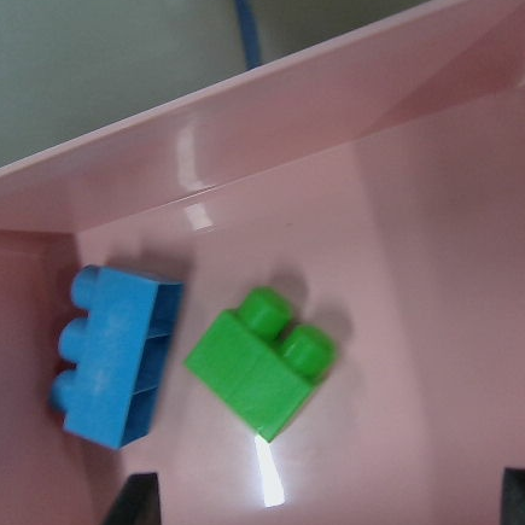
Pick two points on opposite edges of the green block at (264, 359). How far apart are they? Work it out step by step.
Physical span ≈ 6.2 cm
Opposite edges: (217, 319), (307, 397)
Span in the image = √((307 - 217)² + (397 - 319)²) = 119 px
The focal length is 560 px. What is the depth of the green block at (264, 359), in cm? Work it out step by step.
Depth = focal length · physical span / span in the image = 560 · 6.2 / 119 = 29.2 cm
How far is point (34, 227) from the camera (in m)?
0.326
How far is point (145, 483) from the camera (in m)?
0.137
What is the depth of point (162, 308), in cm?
31.7
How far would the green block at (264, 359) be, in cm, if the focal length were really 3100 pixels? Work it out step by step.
Depth = focal length · physical span / span in the image = 3100 · 6.2 / 119 = 161.5 cm
